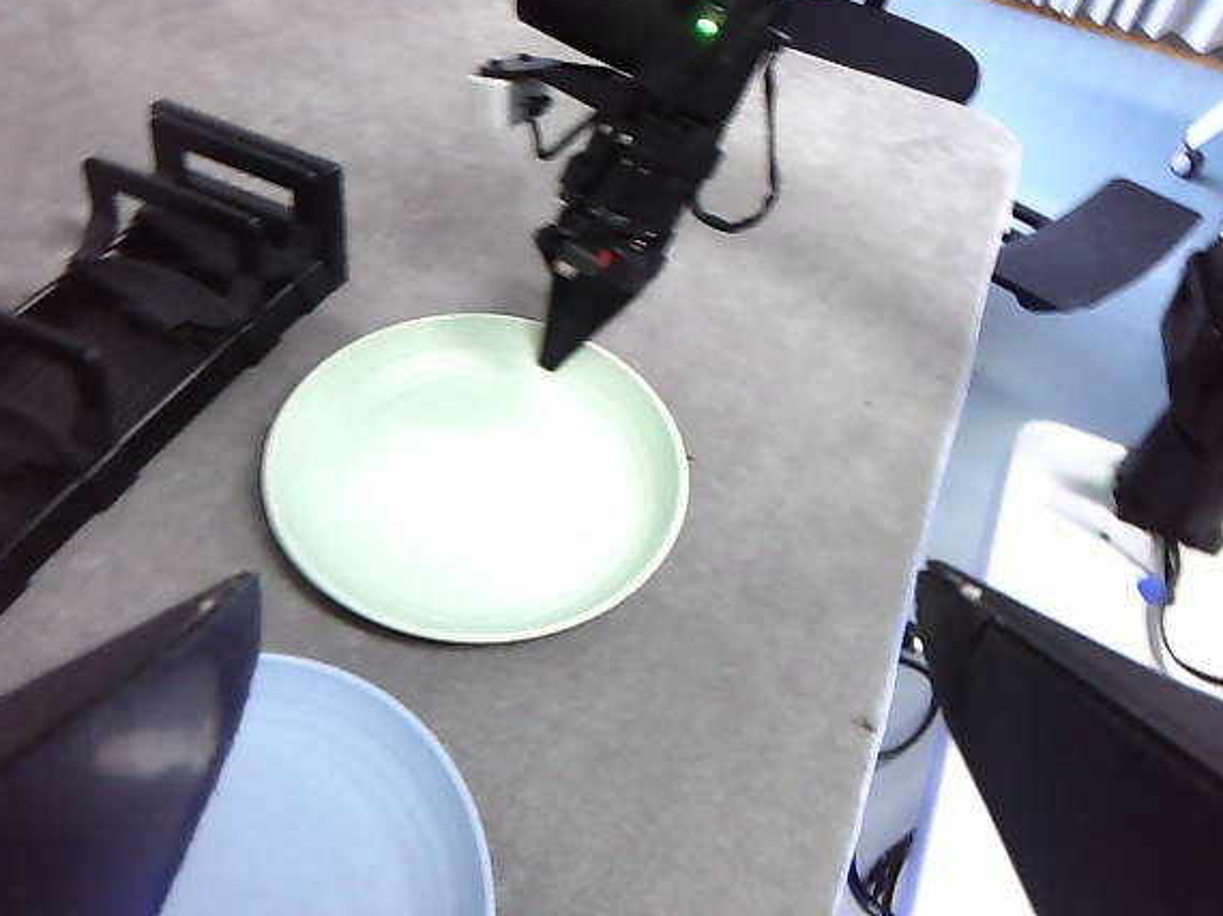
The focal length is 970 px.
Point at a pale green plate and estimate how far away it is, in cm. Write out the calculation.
Location: (468, 492)
Opposite edges: (262, 477), (687, 477)
Apparent span = 687 - 262 = 425 px
Real span: about 20.7 cm
Distance = focal length * real span / apparent span = 970 * 20.7 / 425 = 47.2 cm
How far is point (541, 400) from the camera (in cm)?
53.5
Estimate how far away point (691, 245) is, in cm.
65.3
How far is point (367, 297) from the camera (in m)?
0.57
